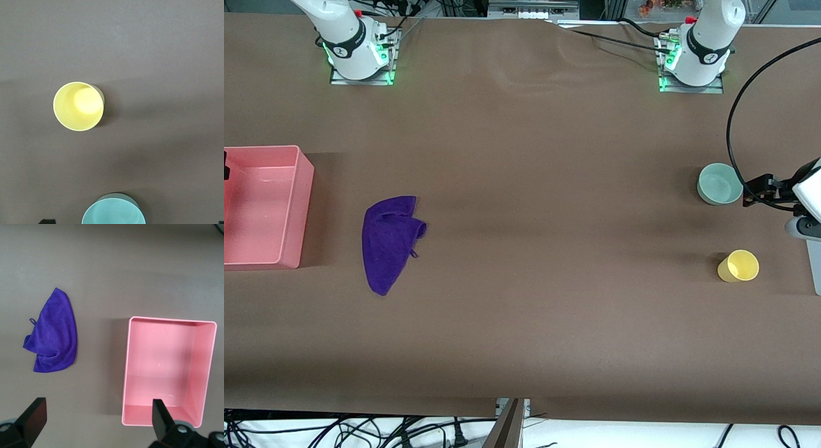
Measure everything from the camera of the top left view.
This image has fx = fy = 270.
- Quick one: depth of the cup at (78, 107)? Answer in a sentence.
- In this image, the depth of the cup at (78, 107) is roughly 49.5 cm.
- So how far away from us is the point at (60, 1) in this picture? Answer in a sentence.
- In this image, the depth of the point at (60, 1) is roughly 48.7 cm.
- How far does the point at (162, 53) lie from the point of view of this shot? Answer in a sentence.
- The camera is separated from the point at (162, 53) by 48.3 cm.
